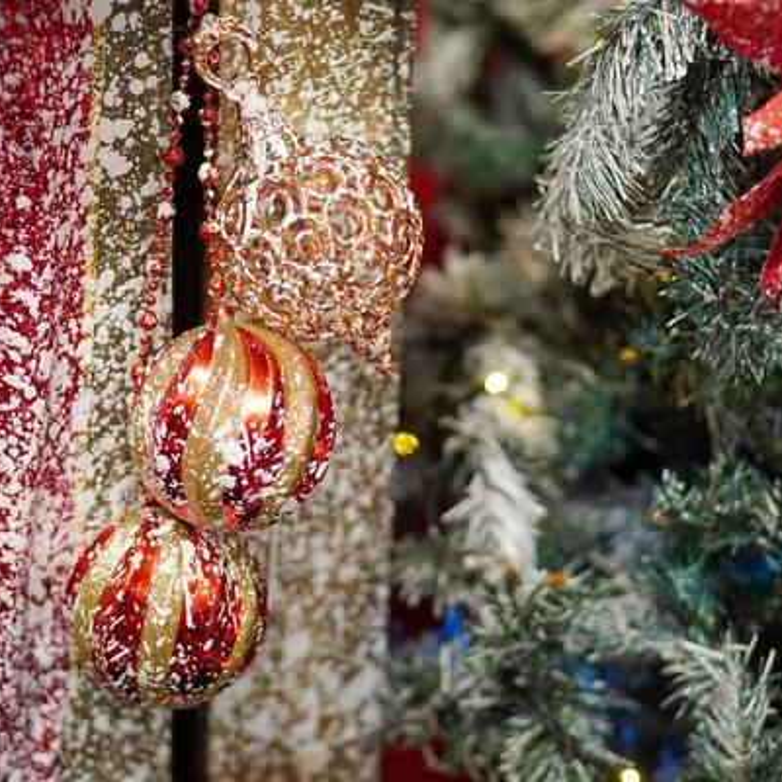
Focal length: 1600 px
the depth at the ornament hook at column 214, row 42? (Unit: m) A rough figure will do. Just the number.
=> 0.64
How far does the red and gold striped bauble at column 233, row 427 lie from the point of view of this shot? (Unit: m) A rough figure will do. Just the number.
=> 0.60
what is distance of the hanging christmas ornament at column 307, row 221 to the camera
(Unit: m) A rough figure will do. Just the number.
=> 0.60
What's the distance to the point at column 366, row 667 from the camera position? (Unit: m) A rough figure will do. Just the number.
=> 0.79
From the camera, how far is the point at column 6, row 184? (Unit: m) A rough figure will do. Just the number.
=> 0.66
Could you check if the point at column 274, row 286 is closer to the camera than 1.3 metres? (Y/N)
=> Y
